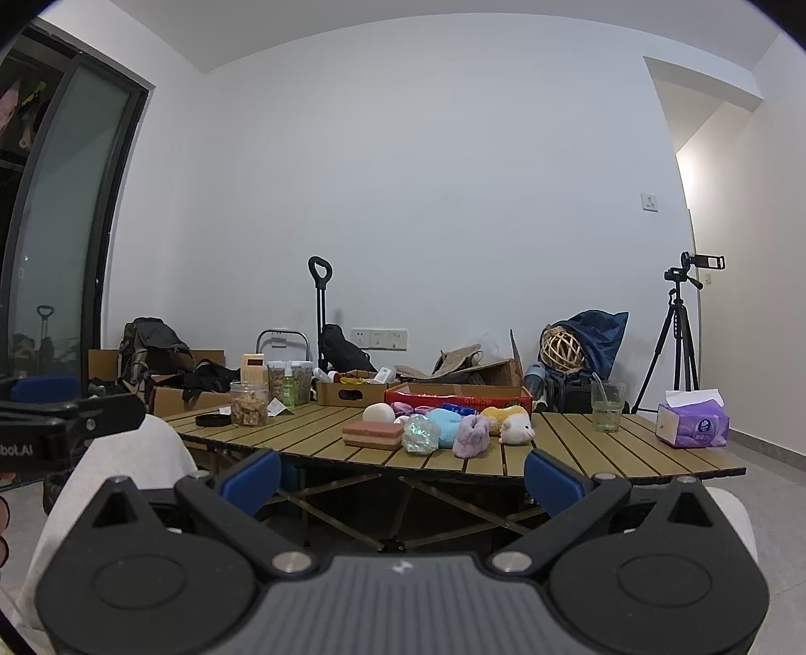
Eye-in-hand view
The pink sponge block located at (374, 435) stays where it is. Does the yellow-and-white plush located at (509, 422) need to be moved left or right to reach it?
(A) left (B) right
A
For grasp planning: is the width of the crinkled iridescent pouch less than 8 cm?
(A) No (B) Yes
B
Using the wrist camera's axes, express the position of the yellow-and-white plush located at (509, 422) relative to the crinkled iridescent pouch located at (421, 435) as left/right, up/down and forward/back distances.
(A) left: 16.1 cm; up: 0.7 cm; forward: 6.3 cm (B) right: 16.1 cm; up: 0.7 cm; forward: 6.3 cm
B
